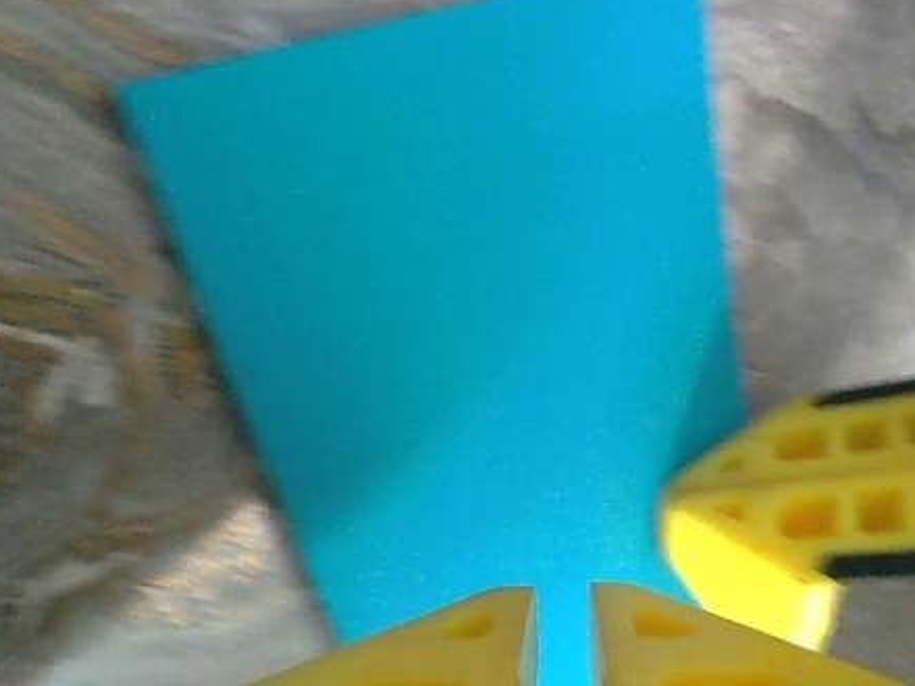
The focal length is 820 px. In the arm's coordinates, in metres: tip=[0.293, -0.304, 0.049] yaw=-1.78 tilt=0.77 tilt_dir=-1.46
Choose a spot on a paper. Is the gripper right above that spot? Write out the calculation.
Paper: at (475, 300)
Spot straight below the gripper: (392, 522)
Offset right in the image ≈ 0.015 m
Offset up in the image ≈ 0.031 m
Image right, in the arm's axes = (cos(yaw), sin(yaw)) = (cos(-1.78), sin(-1.78)) = (-0.208, -0.978)
Image up, in the arm's axes = (-sin(yaw), cos(yaw)) = (0.978, -0.208)
Move = offset right * image right + offset up * image up = 0.015 * (-0.208, -0.978) + 0.031 * (0.978, -0.208) = (0.027, -0.021) m
Target = tip + move = (0.293, -0.304) + (0.027, -0.021) = (0.320, -0.325) m
Length of the move = sqrt(0.027^2 + (-0.021)^2) = 0.034 m
Lined up (within 0.02 m)? 0.034 >= 0.02, so no
